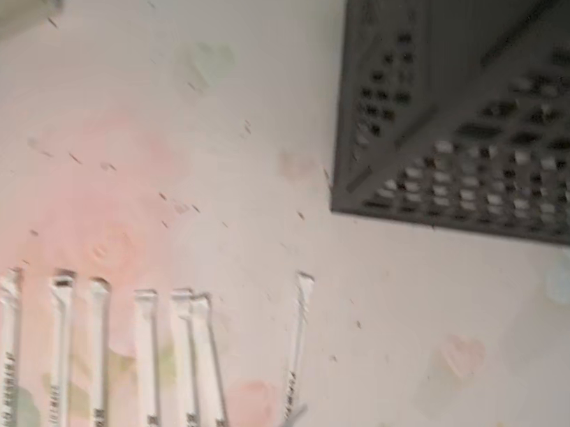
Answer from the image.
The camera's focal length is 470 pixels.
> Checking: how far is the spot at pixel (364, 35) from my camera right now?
36.4 centimeters.
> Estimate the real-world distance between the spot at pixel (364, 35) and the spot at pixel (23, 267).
29.2 centimeters.
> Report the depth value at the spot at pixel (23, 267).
32.5 centimeters.
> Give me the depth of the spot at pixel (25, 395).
30.3 centimeters.
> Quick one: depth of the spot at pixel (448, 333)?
38.7 centimeters.
